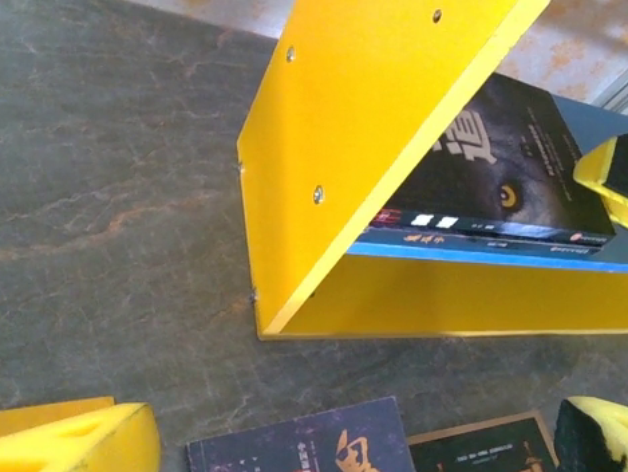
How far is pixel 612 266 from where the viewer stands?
399mm

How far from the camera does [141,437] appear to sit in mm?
90

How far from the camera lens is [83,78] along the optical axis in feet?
1.571

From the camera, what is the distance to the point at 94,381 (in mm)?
349

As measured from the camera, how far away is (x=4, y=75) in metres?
0.448

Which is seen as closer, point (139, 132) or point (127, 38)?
point (139, 132)

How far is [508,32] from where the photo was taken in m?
0.187

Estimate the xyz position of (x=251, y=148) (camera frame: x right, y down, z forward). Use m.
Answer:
(-0.054, -0.076, 0.462)

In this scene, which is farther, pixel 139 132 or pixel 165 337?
pixel 139 132

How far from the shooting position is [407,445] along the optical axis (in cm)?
37.3

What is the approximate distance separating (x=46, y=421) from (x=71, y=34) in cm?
35.8

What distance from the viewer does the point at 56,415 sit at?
0.315m

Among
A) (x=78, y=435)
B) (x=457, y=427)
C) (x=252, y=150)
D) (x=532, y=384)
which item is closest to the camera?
(x=78, y=435)

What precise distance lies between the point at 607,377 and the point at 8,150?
1.943 feet

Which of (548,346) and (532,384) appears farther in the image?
(548,346)

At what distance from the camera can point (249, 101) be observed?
546mm

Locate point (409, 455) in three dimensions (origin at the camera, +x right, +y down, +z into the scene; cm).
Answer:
(6.8, 15.5, 37.0)

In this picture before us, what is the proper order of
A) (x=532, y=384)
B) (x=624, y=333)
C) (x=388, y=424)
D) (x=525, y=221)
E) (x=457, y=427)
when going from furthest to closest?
(x=624, y=333) > (x=532, y=384) > (x=457, y=427) > (x=388, y=424) > (x=525, y=221)

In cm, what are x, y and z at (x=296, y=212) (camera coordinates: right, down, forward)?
(-1.1, -1.6, 35.3)

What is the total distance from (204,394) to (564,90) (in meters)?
0.698

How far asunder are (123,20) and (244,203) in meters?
0.238

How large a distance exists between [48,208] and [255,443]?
22.7 centimetres

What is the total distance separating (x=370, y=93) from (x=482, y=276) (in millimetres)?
312
